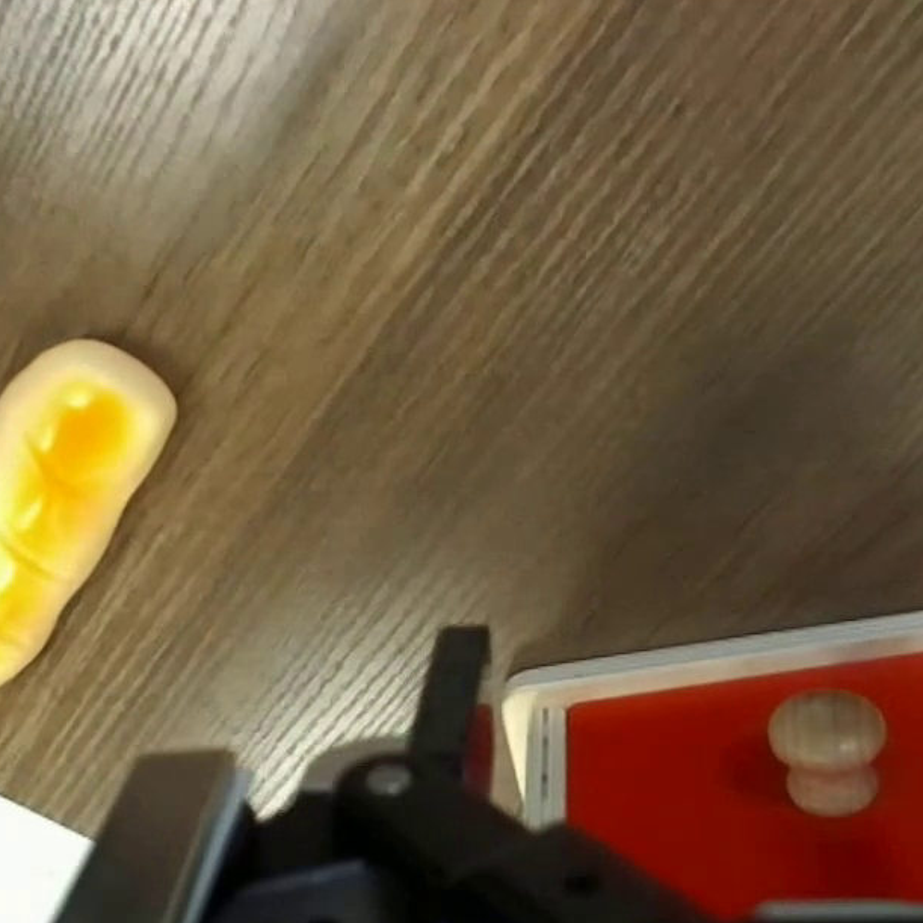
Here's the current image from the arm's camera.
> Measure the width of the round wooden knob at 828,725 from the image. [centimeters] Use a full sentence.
The real width of the round wooden knob at 828,725 is roughly 2.1 centimetres.
